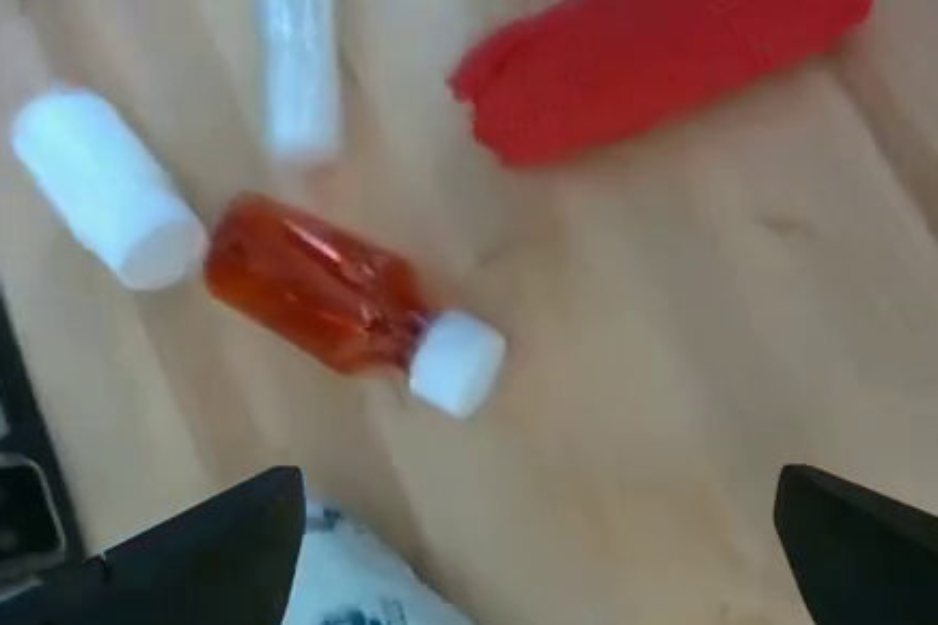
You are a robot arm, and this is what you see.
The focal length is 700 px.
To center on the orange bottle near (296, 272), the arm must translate left.
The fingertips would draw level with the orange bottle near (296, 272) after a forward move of 12.5 cm.
